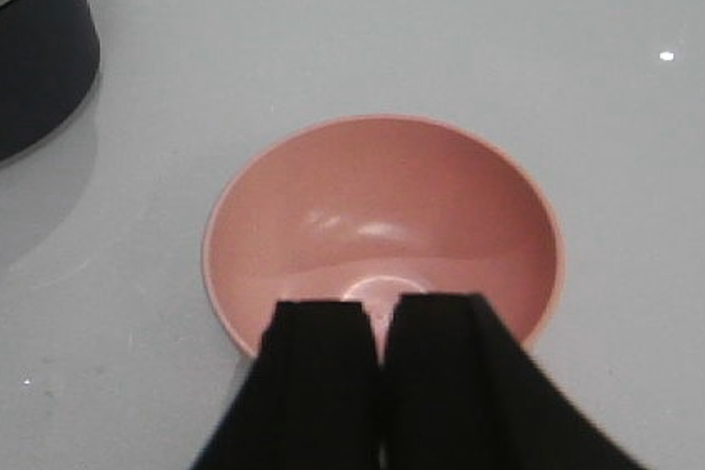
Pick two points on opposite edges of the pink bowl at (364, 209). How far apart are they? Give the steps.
True size ≈ 14.9 cm
Edges: (206, 239), (555, 226)
Size in pixels = √((555 − 206)² + (239 − 226)²) = 349 px
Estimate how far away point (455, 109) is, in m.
0.455
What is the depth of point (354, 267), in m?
0.379
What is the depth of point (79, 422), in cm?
33.2
